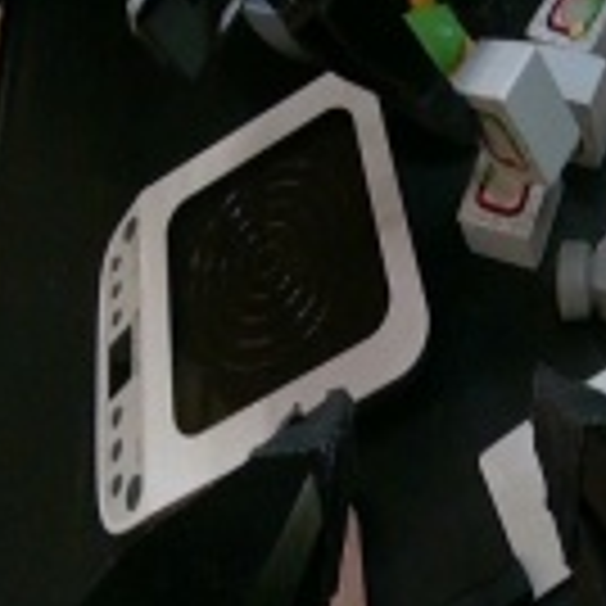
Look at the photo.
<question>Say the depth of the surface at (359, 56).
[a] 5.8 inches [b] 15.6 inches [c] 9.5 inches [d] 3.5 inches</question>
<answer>[c]</answer>
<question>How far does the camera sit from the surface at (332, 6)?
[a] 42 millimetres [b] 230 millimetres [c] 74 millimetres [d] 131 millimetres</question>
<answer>[b]</answer>
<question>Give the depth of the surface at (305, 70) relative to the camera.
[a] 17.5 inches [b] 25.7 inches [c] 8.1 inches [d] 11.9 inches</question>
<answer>[a]</answer>
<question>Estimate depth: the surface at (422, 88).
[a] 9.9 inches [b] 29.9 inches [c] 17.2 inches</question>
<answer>[a]</answer>
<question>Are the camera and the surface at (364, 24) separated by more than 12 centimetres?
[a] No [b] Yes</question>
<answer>[b]</answer>
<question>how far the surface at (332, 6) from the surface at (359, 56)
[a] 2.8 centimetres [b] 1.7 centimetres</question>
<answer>[b]</answer>
